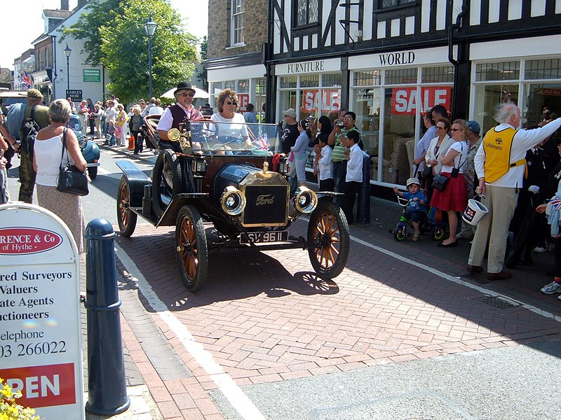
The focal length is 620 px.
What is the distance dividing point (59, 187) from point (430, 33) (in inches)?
333

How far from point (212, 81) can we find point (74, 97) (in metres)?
20.7

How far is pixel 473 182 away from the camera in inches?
356

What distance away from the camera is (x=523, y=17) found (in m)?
9.98

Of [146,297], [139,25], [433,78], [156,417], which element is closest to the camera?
[156,417]

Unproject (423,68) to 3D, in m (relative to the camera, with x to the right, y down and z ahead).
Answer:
(2.85, -2.82, 12.27)

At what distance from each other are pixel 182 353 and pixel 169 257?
3.10 metres

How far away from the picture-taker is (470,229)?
923cm

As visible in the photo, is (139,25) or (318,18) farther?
(139,25)

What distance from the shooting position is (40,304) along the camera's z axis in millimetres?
3420

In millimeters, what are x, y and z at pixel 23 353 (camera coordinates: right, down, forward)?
(-1421, 793, 3402)

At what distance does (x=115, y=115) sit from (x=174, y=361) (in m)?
23.1

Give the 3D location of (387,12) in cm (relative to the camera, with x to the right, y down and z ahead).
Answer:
(224, -415, 1290)

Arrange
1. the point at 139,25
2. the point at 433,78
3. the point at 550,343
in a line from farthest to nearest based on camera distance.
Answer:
the point at 139,25, the point at 433,78, the point at 550,343

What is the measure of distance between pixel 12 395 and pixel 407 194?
276 inches

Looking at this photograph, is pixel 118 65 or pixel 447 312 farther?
pixel 118 65

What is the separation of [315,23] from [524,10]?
20.8 ft

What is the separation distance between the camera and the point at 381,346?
512 cm

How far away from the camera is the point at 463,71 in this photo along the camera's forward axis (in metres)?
11.1

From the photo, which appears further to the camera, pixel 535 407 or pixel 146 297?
pixel 146 297

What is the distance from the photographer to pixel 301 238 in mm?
6844

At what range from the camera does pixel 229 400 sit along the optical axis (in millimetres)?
4094

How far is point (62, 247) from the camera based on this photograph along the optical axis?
134 inches
